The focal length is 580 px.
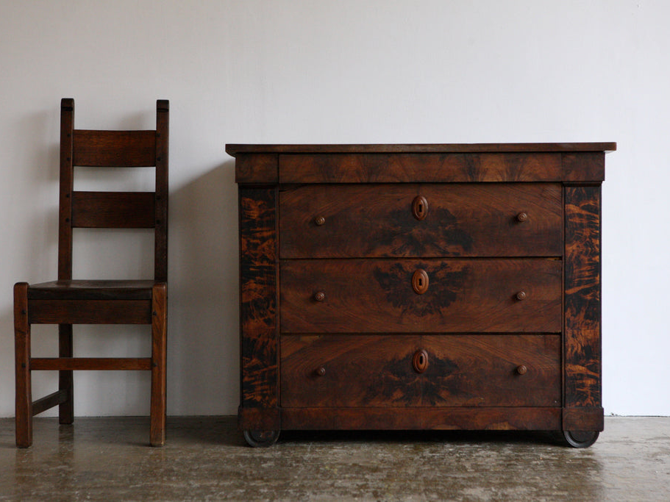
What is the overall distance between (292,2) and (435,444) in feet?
5.99

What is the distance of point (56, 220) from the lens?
2435mm

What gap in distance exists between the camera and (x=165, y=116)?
2296mm

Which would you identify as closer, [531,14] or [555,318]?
[555,318]

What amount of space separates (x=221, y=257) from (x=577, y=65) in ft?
5.51

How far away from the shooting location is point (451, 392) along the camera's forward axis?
6.40ft

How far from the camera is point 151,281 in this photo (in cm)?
226

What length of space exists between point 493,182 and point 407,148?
0.31 m

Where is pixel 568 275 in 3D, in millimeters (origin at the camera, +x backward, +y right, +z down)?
(-1949, 781, 81)

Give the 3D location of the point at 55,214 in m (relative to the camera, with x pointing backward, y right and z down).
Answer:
(-2.43, -1.16, -0.15)

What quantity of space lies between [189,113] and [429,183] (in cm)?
109

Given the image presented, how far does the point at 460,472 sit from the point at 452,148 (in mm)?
1022

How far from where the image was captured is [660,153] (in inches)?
94.4

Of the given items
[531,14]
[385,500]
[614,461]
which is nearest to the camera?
[385,500]

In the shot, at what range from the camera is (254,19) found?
7.96 ft

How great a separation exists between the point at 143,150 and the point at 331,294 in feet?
3.21

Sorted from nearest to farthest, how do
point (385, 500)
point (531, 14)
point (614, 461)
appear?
point (385, 500) < point (614, 461) < point (531, 14)

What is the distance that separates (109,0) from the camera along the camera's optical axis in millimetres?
2432

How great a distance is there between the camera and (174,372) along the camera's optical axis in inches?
95.9

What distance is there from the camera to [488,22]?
242 centimetres

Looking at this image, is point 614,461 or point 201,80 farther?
point 201,80

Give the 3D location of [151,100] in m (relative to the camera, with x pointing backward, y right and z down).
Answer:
(-2.43, -0.76, -0.63)

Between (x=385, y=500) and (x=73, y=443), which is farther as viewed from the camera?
(x=73, y=443)
